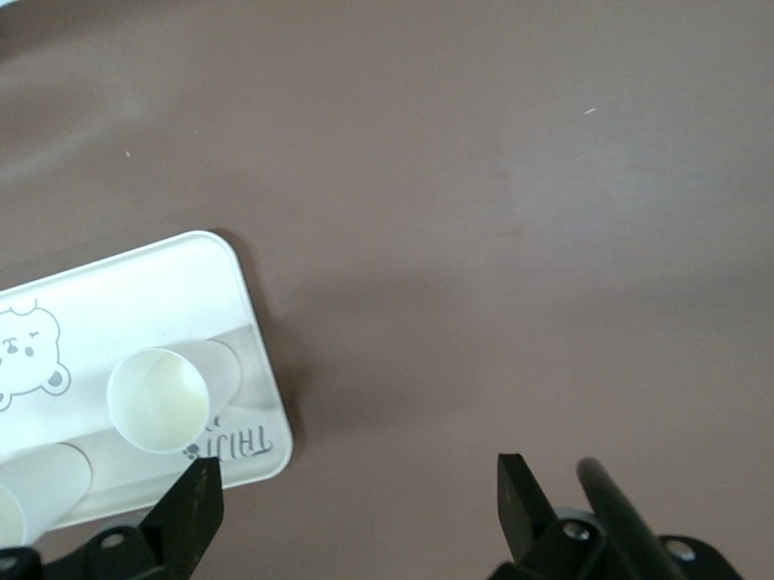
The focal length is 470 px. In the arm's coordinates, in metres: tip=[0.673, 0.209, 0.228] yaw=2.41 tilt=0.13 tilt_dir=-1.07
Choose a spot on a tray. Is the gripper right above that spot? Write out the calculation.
Tray: at (133, 290)
Where the gripper would land: (408, 343)
Offset right in the image ≈ -0.240 m
Offset up in the image ≈ 0.046 m
Image right, in the arm's axes = (cos(yaw), sin(yaw)) = (cos(2.41), sin(2.41)) = (-0.744, 0.668)
Image up, in the arm's axes = (-sin(yaw), cos(yaw)) = (-0.668, -0.744)
Move = offset right · image right + offset up · image up = -0.240 · (-0.744, 0.668) + 0.046 · (-0.668, -0.744) = (0.148, -0.195) m
Goal = tip + move = (0.673, 0.209) + (0.148, -0.195) = (0.821, 0.014) m
Distance to move = √(0.148² + (-0.195)²) = 0.245 m
Lined up (within 0.02 m)? 0.245 ≥ 0.02, so no
